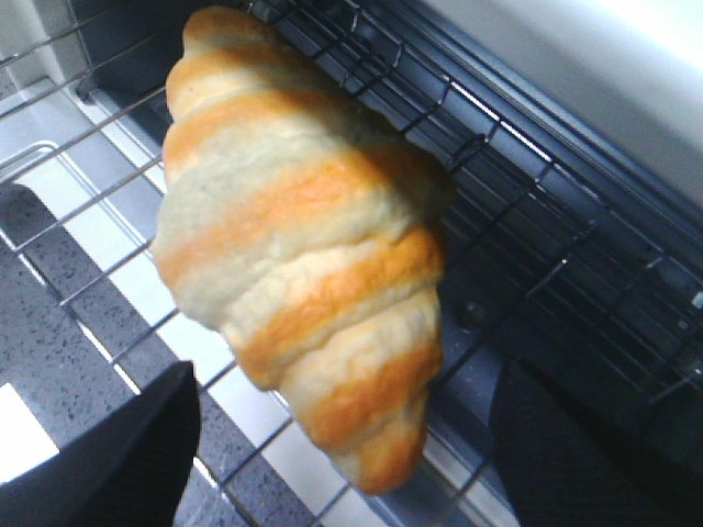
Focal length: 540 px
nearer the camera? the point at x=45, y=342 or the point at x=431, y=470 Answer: The point at x=431, y=470
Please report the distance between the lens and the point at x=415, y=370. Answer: ~5.1 inches
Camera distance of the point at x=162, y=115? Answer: ~8.9 inches
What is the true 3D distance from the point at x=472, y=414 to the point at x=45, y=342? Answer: ~6.8 inches
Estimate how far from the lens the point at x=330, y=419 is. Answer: ~4.9 inches
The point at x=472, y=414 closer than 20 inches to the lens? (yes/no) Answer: Yes
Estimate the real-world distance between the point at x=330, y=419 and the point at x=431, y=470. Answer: ~3.0 inches
